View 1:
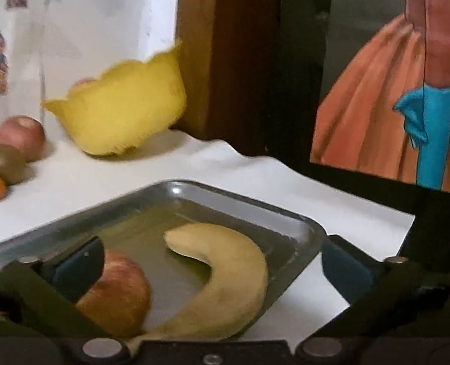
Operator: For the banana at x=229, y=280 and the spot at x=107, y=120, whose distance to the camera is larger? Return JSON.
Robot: {"estimate": "spot at x=107, y=120"}
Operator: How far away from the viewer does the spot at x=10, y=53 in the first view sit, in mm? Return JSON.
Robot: {"estimate_mm": 444}
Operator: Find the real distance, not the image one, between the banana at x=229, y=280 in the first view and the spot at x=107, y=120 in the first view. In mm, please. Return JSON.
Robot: {"estimate_mm": 290}
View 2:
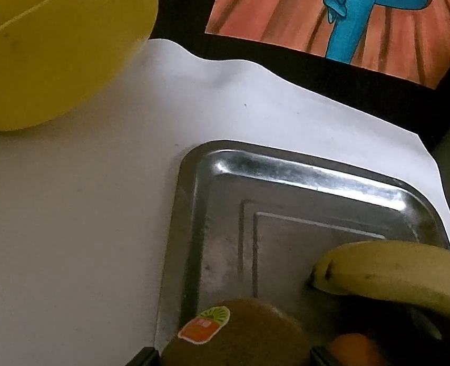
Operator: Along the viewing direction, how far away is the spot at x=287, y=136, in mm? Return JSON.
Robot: {"estimate_mm": 336}
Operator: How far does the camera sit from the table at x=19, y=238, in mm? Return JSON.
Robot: {"estimate_mm": 197}
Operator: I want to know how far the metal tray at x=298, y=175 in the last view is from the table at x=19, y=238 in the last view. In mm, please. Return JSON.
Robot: {"estimate_mm": 193}
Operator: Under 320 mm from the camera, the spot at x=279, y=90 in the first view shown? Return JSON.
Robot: {"estimate": false}
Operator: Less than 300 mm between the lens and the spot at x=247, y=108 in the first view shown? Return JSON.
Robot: {"estimate": false}
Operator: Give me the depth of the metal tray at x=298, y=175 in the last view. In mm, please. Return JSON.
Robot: {"estimate_mm": 284}
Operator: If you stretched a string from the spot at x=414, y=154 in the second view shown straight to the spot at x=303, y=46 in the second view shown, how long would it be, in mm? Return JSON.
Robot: {"estimate_mm": 406}
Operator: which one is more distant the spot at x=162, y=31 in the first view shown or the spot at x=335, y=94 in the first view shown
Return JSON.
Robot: {"estimate": "spot at x=335, y=94 in the first view shown"}
